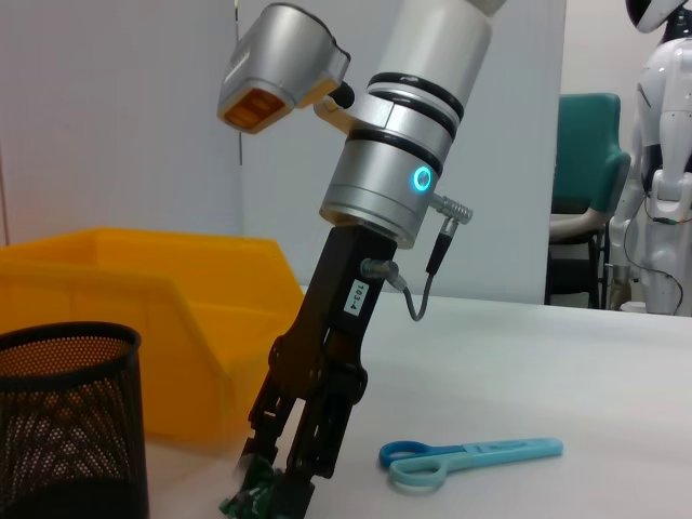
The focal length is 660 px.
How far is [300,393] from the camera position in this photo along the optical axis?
0.325 meters

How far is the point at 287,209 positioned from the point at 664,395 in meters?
0.506

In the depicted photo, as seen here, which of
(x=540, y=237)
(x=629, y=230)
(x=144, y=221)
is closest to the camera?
(x=144, y=221)

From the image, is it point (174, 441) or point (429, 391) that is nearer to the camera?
point (174, 441)

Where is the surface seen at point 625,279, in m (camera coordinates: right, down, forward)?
(0.984, 0.058, 2.278)

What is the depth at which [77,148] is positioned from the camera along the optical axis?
58.1 centimetres

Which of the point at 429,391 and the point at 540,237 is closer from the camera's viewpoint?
the point at 429,391

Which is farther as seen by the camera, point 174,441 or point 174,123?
point 174,123

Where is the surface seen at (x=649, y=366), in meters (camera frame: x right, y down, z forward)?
(0.273, 0.091, 0.586)

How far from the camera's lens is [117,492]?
0.326 m

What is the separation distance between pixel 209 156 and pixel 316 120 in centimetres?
14.3

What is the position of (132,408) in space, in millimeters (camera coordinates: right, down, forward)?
(-103, 73, 330)

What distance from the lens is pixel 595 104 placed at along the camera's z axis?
67.71 inches

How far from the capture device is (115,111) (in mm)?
627

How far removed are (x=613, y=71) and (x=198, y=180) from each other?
6.716 feet

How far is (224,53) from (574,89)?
1.930 meters

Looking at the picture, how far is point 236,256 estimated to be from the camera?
0.534 meters

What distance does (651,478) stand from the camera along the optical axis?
0.403 meters

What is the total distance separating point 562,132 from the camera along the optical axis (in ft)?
5.827

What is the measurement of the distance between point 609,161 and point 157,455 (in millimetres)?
1345

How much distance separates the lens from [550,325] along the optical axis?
0.699 m

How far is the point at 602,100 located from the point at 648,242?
1.274 ft

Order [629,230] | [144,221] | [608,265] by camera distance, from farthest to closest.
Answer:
[608,265]
[629,230]
[144,221]
